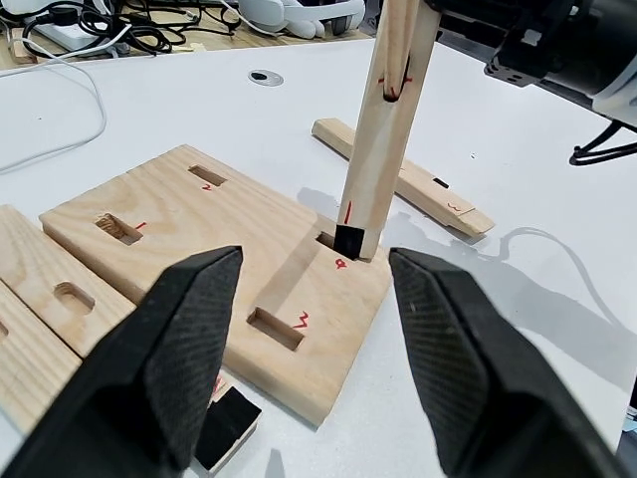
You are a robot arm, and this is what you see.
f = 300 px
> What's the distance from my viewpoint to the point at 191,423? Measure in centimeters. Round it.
7
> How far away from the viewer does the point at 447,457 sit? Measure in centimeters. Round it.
7
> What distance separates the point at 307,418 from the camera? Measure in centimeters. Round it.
17
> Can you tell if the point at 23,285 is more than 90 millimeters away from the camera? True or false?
true
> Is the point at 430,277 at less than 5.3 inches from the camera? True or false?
true
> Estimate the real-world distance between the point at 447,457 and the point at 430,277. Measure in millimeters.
39
